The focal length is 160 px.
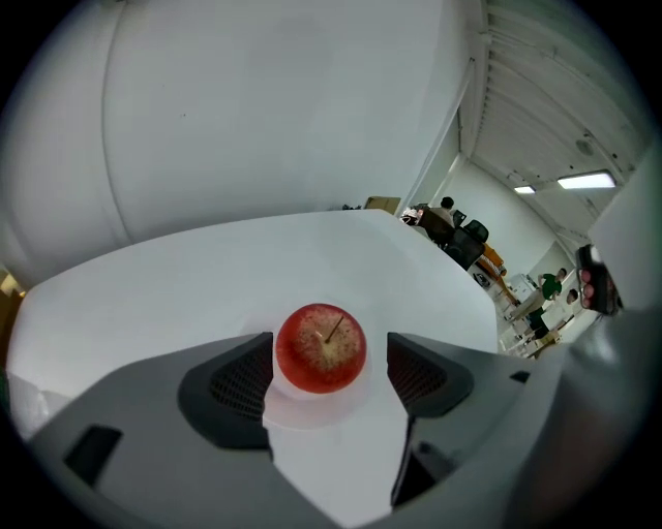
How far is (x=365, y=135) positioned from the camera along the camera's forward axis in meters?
0.518

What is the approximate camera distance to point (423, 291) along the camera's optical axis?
317 mm

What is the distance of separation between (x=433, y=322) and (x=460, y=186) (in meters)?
5.207

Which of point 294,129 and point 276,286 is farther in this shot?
point 294,129

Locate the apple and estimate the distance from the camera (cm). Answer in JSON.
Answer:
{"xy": [321, 346], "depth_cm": 10.9}

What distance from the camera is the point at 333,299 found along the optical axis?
0.236m

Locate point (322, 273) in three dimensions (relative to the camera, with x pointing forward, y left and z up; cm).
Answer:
(27.0, 1.7, -1.9)

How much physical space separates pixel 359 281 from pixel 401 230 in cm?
36.3

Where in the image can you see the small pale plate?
(311,408)

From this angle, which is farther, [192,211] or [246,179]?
[246,179]

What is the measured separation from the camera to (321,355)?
0.345ft

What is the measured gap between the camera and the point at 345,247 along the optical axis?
35.2 centimetres

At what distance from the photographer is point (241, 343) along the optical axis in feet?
0.203

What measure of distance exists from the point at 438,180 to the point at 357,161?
11.706ft

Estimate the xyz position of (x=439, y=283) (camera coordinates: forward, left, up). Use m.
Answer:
(0.361, -0.281, -0.055)

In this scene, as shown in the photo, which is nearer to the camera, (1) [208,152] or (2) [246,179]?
(1) [208,152]

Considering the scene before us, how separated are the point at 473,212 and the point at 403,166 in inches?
176.09

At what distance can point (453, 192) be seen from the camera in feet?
11.860

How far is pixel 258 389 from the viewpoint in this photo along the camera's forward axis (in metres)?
0.063
